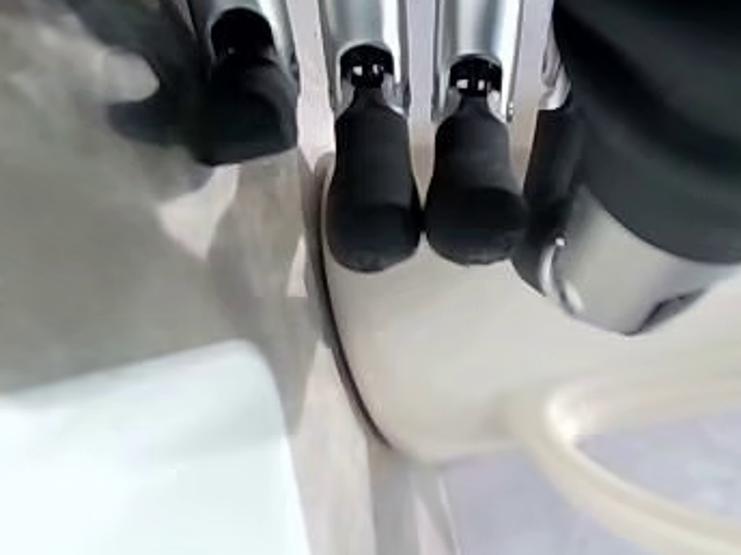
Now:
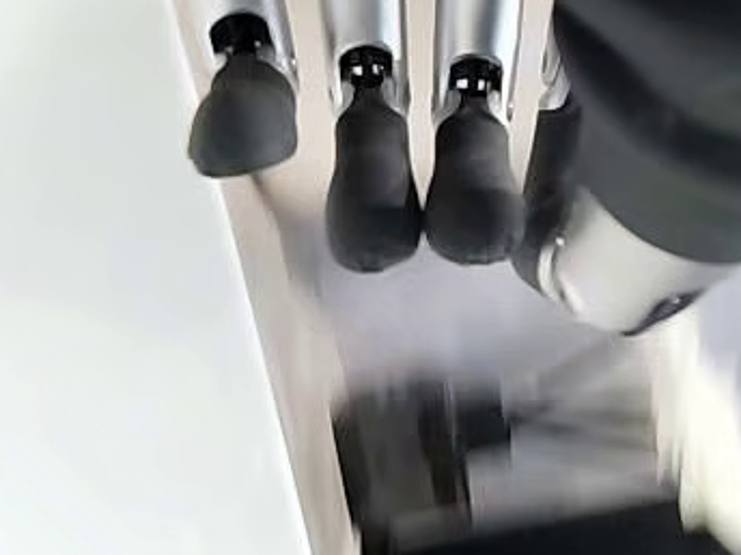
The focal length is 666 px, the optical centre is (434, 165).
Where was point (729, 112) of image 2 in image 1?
on the gripper
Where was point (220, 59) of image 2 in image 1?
on the gripper
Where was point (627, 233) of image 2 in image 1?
on the gripper
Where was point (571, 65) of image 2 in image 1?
on the gripper
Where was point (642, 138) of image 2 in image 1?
on the gripper
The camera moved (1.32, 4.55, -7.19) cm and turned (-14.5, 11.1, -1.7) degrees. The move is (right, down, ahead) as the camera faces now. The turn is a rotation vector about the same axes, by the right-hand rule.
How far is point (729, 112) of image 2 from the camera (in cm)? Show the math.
Match in image 1: it moves with the camera, so can't triangulate
Depth ≈ 6.4 cm
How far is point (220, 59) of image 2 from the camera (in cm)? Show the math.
Match in image 1: it moves with the camera, so can't triangulate
Depth ≈ 13.1 cm
